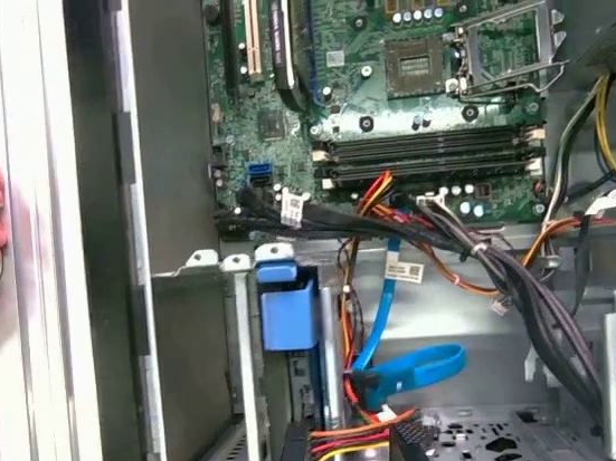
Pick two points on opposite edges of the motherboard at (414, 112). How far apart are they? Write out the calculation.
Actual span ~ 24.6 cm
Opposite edges: (211, 112), (545, 112)
Span in pixels = 545 - 211 = 334 px
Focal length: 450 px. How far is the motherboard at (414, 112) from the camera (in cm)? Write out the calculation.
Distance = focal length * actual span / span in pixels = 450 * 24.6 / 334 = 33.1 cm
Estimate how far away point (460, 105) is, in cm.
32.1
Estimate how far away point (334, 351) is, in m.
0.210
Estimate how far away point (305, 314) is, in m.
0.200
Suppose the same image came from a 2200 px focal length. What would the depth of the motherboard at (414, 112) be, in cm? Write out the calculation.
Distance = focal length * actual span / span in pixels = 2200 * 24.6 / 334 = 162.0 cm
